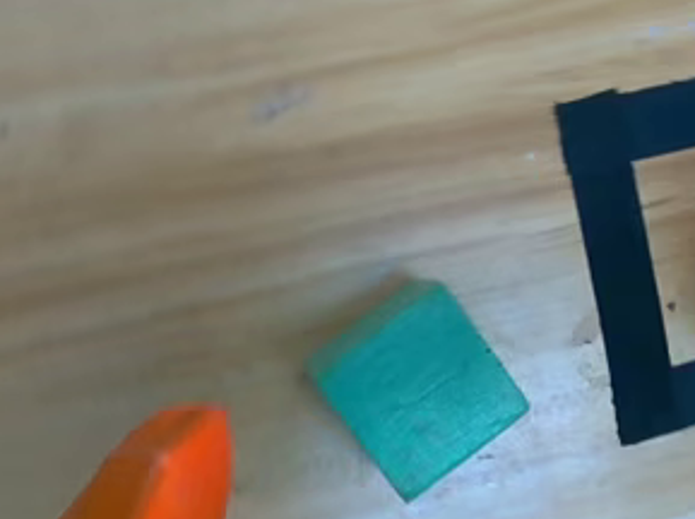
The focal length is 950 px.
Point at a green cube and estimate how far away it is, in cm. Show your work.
Pixel: (422, 390)
Edges: (352, 434), (482, 335)
Size in pixels = √((482 - 352)² + (434 - 335)²) = 163 px
True size ≈ 4.0 cm
Depth = focal length × true size / size in pixels = 950 × 4.0 / 163 = 23.3 cm
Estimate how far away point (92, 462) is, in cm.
25.8
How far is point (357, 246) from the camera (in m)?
0.266
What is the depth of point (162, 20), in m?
0.249
